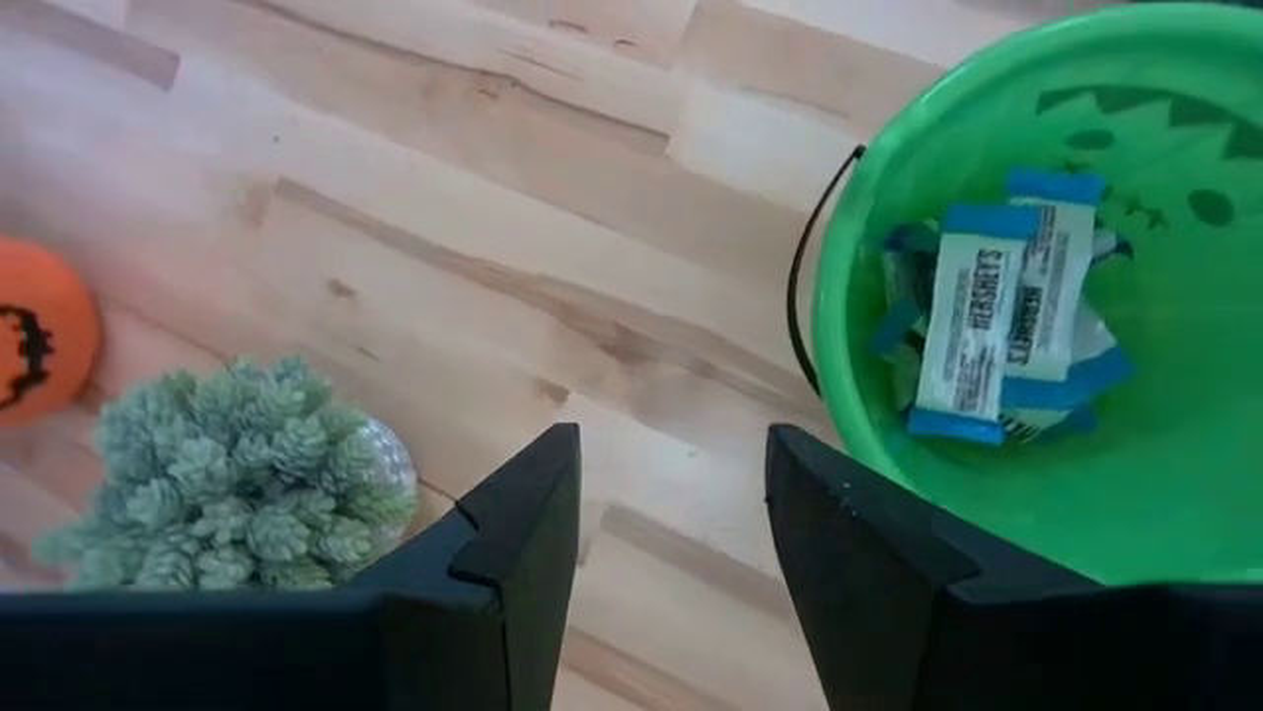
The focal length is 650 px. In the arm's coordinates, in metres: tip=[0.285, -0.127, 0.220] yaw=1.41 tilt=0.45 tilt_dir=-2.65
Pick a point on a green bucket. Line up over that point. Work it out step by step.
Green bucket: at (1027, 297)
Spot straight below the gripper: (776, 388)
Gap right in the image ≈ 0.099 m
Gap up in the image ≈ 0.040 m
Image right, in the arm's axes = (cos(yaw), sin(yaw)) = (cos(1.41), sin(1.41)) = (0.160, 0.987)
Image up, in the arm's axes = (-sin(yaw), cos(yaw)) = (-0.987, 0.160)
Move = gap right · image right + gap up · image up = 0.099 · (0.160, 0.987) + 0.040 · (-0.987, 0.160) = (-0.024, 0.104) m
Goal = tip + move = (0.285, -0.127) + (-0.024, 0.104) = (0.261, -0.023) m
Length of the move = √((-0.024)² + 0.104²) = 0.107 m
Already lined up (within 0.02 m)? 0.107 ≥ 0.02, so no
